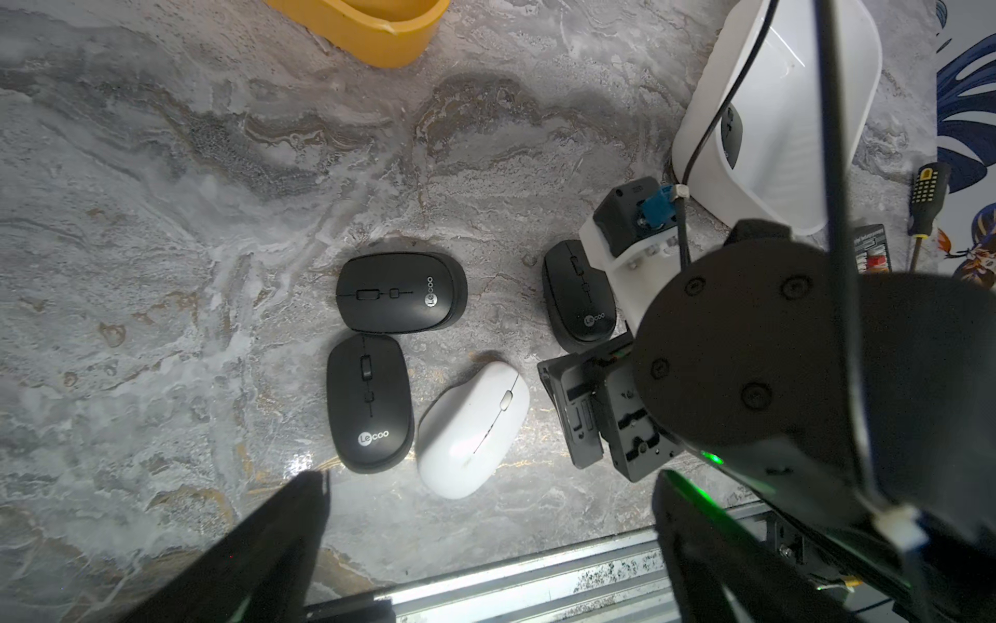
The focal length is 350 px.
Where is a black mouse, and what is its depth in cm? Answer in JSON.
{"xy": [371, 418], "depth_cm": 24.7}
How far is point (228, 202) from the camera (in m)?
0.25
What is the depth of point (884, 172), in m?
0.46
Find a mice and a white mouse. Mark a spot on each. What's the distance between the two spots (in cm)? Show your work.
Mice: pixel (399, 293), depth ≈ 25.4 cm
White mouse: pixel (468, 429), depth ≈ 26.6 cm
Gap across the image ≈ 10.9 cm
Depth gap = 26.6 − 25.4 = 1.2 cm
Straight-line distance = √(gap across the image² + depth gap²) = √(10.9² + 1.2²) = 11.0 cm
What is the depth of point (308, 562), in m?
0.09
